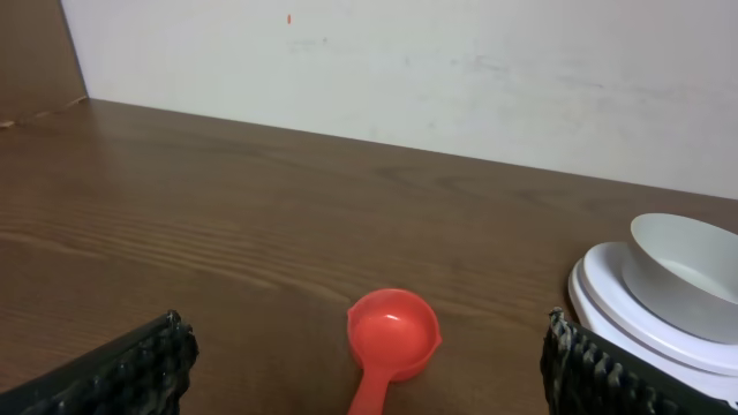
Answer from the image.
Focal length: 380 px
Query: Suppose I mirror this picture across its horizontal axis. Would the scale at (698, 361) then appear on the right or left?
A. left
B. right
Result: B
Query: Of right or left, which half of the picture contains the bowl at (680, 261)?
A. left
B. right
Result: B
